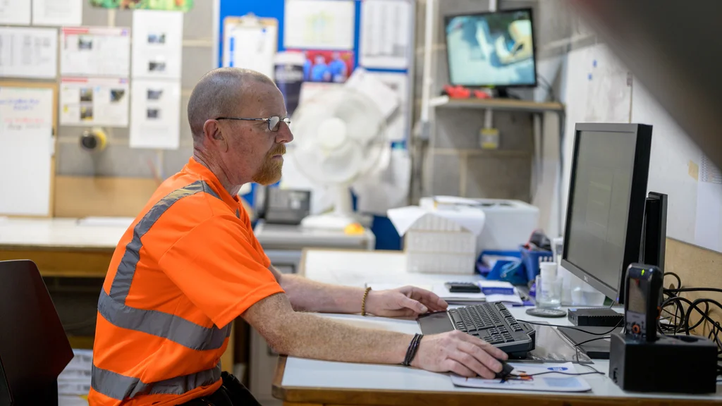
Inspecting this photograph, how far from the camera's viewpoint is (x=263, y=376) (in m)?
3.02

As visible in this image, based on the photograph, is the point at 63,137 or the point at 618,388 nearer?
the point at 618,388

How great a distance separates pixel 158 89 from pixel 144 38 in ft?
0.87

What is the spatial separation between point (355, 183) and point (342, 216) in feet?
1.06

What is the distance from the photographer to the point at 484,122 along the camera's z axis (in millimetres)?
3236

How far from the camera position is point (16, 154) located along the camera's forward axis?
3.39 meters

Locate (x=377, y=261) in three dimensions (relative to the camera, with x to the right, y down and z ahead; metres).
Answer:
(0.06, 0.23, 2.61)

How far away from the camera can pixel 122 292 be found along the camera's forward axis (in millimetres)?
1353

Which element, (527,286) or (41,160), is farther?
(41,160)

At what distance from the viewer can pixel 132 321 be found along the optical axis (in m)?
1.34

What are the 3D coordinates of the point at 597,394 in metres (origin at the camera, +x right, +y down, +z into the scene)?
(0.40, 0.32, 1.14)

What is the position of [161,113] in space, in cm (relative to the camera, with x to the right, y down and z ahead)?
(-103, -46, 345)

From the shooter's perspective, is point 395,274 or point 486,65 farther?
point 486,65

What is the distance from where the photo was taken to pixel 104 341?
4.47 ft

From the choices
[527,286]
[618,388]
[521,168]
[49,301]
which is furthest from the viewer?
[521,168]

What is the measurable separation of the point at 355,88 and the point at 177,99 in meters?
0.92

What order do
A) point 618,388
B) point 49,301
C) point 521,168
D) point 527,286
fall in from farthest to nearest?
point 521,168, point 527,286, point 49,301, point 618,388

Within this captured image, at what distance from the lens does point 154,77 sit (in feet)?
11.3

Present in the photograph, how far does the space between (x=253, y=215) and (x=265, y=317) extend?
2.29 meters

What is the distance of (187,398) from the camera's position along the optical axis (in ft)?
4.43

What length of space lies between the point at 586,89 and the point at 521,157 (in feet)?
2.59

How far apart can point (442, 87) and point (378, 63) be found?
1.57 ft

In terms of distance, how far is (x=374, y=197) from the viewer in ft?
11.6
